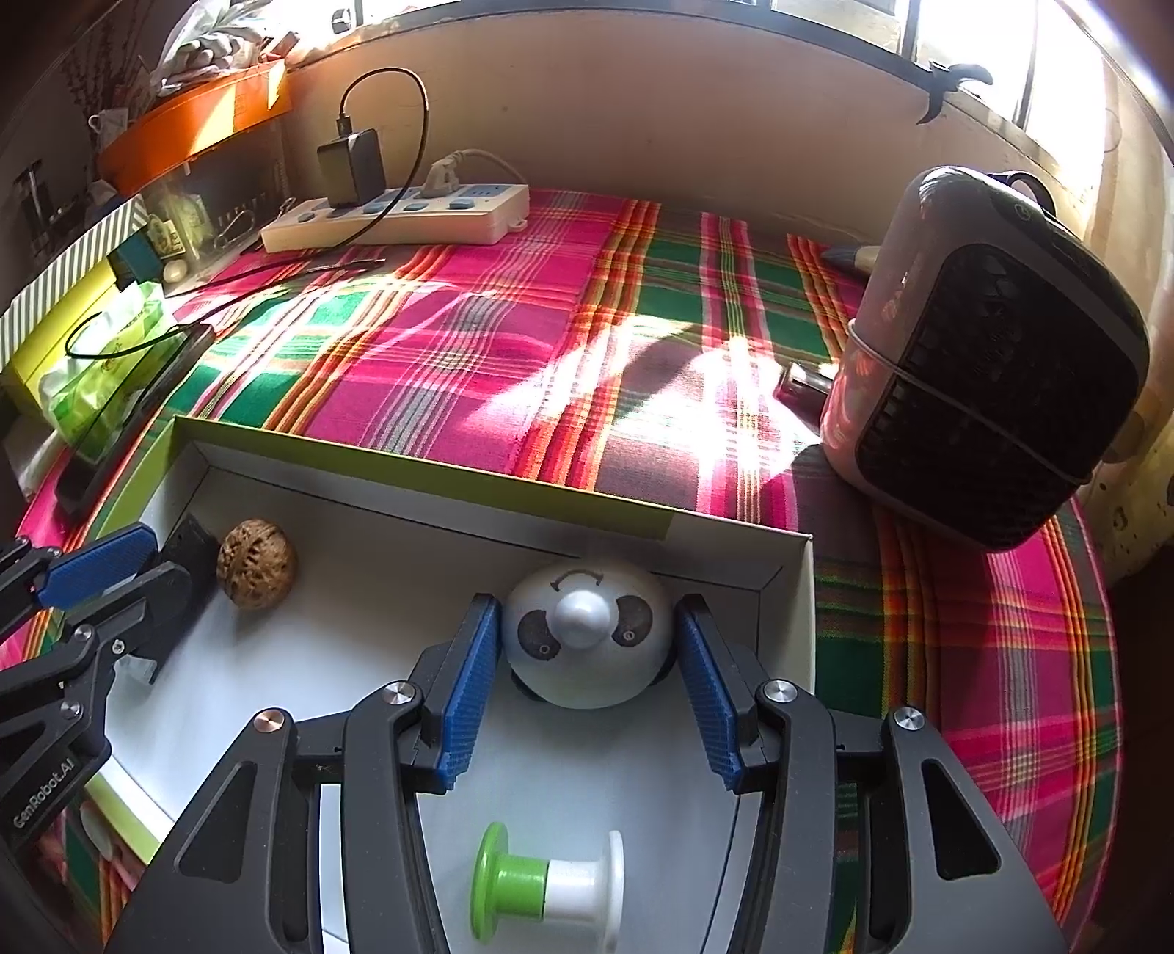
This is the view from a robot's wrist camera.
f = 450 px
To fit around the white panda-faced ball, the fingers should spread 4.4 cm.
The estimated depth of the walnut from the camera is 11.2 cm.
A straight line from the white panda-faced ball at column 588, row 661 to the walnut at column 257, row 563 would be 10.4 cm long.
The white panda-faced ball lies at roughly 10.4 cm from the camera.
